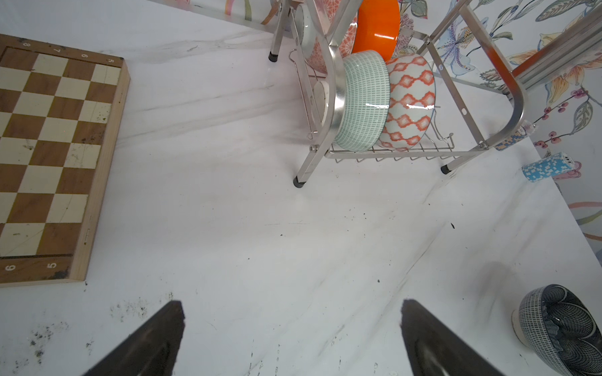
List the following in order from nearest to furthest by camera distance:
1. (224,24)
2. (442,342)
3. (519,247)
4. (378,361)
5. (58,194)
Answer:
(442,342) → (58,194) → (378,361) → (224,24) → (519,247)

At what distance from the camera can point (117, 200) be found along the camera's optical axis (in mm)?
236

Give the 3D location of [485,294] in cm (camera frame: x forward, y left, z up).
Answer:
(36.5, -29.0, -15.8)

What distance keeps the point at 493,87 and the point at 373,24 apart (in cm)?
64.5

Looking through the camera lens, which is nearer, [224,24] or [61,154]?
[61,154]

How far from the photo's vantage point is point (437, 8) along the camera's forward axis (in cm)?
49.2

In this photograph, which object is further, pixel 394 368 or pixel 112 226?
pixel 394 368

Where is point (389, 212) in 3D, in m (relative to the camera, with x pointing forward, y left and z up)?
(0.360, -0.138, -0.036)

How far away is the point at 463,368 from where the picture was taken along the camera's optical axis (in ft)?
0.22

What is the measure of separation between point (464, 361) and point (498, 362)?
15.41 inches

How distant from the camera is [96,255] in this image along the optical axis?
213 mm

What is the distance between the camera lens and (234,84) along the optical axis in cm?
34.9

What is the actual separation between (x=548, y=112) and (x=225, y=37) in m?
0.85

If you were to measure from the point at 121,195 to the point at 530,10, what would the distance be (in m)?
0.85

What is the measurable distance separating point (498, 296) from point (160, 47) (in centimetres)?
63.8

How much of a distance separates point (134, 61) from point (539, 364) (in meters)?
0.72

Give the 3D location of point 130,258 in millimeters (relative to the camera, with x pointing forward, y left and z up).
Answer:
(222, 173, -67)

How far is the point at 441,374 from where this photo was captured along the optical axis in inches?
3.24

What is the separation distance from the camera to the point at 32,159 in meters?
0.20

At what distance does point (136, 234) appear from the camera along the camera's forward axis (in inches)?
9.10

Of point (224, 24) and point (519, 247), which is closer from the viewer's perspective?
point (224, 24)

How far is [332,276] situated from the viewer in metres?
0.29

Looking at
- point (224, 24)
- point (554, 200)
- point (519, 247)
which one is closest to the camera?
point (224, 24)
